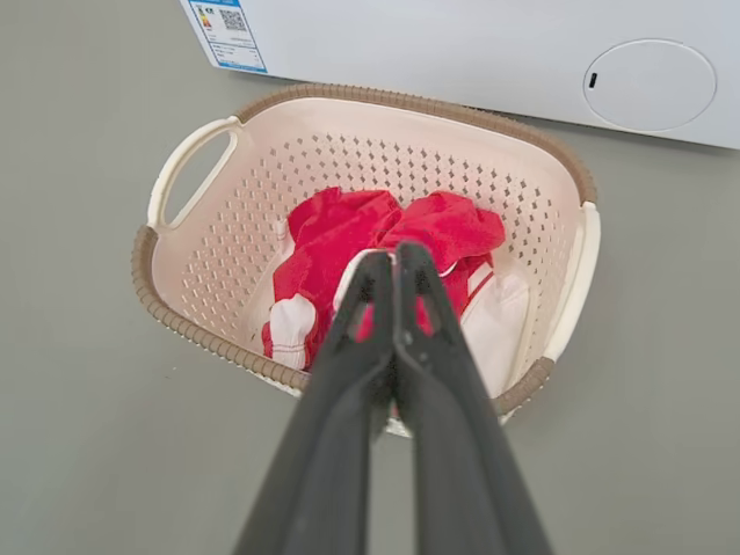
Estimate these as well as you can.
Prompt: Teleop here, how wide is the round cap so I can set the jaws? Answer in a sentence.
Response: It's about 11.3 cm across.

